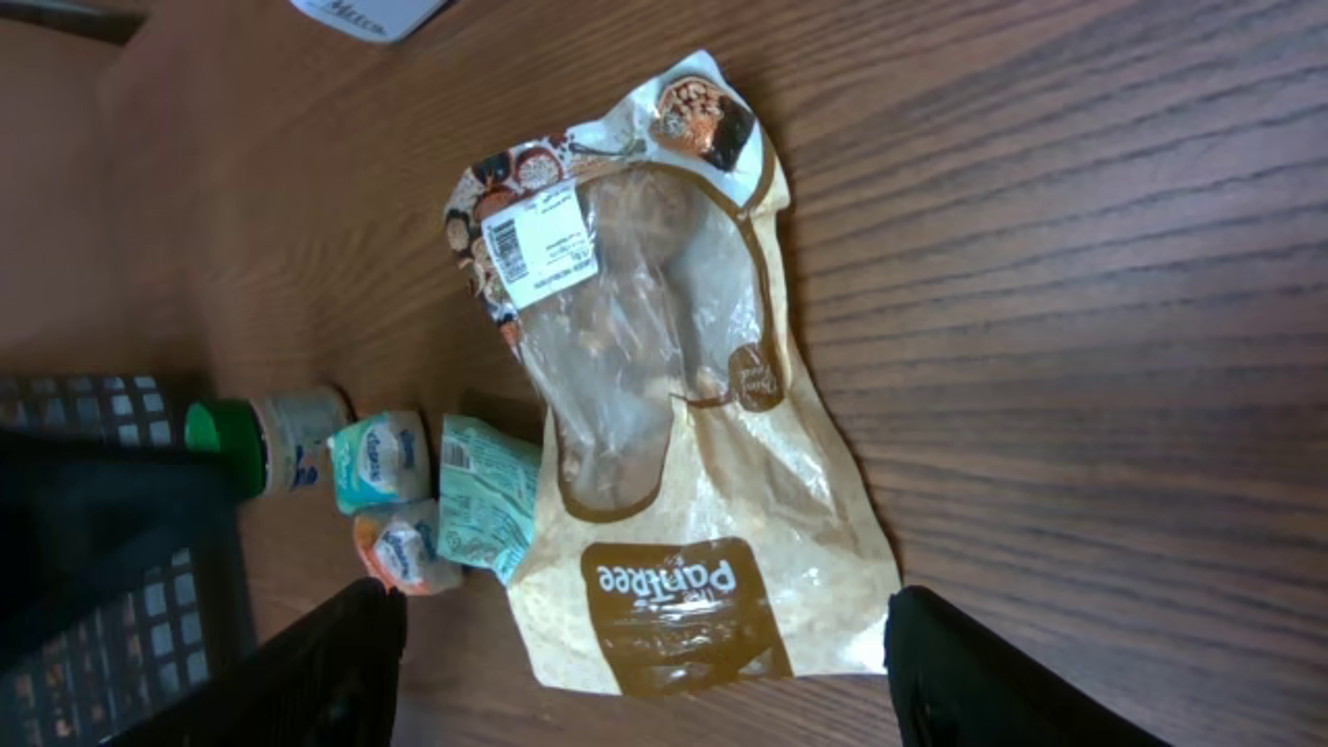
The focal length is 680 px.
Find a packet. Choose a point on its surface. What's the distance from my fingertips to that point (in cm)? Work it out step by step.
Where the fingertips would meet: at (656, 617), depth ≈ 9.5 cm
Packet: at (708, 573), depth ≈ 22.8 cm
Ahead = object depth − fingertip depth = 22.8 − 9.5 = 13.3 cm
Right of the fingertips ≈ 1.7 cm
Down from the fingertips ≈ 3.4 cm
Distance = √(ahead² + right² + down²) = √(13.3² + 1.7² + 3.4²) = 13.8 cm
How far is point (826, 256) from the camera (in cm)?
22.8
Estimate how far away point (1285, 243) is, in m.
0.155
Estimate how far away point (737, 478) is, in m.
0.221
